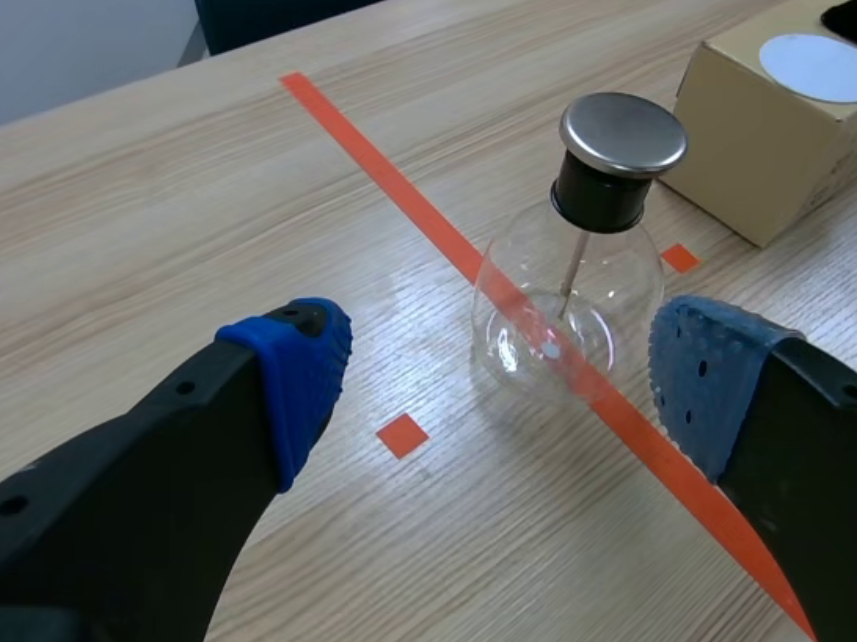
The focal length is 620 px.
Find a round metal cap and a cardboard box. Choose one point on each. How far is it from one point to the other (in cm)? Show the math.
Round metal cap: pixel (619, 134), depth ≈ 23.4 cm
Cardboard box: pixel (771, 153), depth ≈ 37.0 cm
Gap across the image ≈ 13.2 cm
Depth gap = 37.0 - 23.4 = 13.6 cm
Distance = √(gap across the image² + depth gap²) = √(13.2² + 13.6²) = 19.0 cm
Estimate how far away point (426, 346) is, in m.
0.356
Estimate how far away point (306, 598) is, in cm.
27.3
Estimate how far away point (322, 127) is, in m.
0.474
